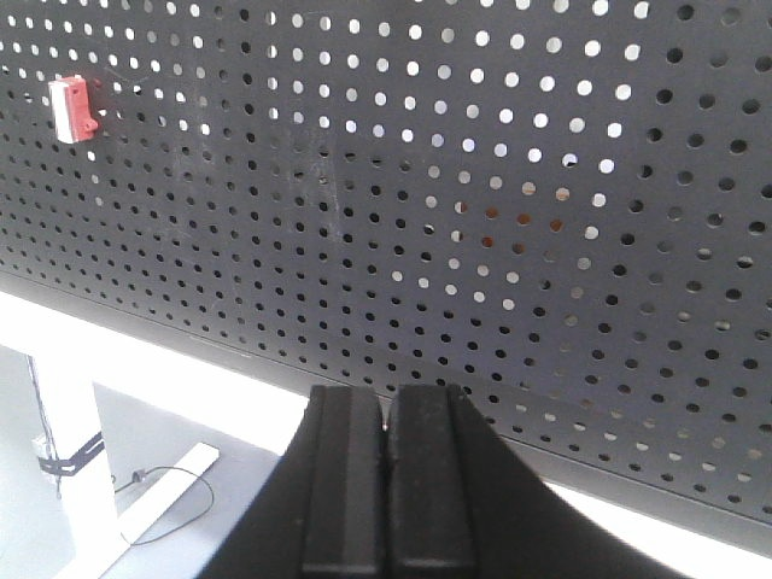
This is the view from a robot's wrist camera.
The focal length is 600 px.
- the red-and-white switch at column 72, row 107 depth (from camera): 36 cm
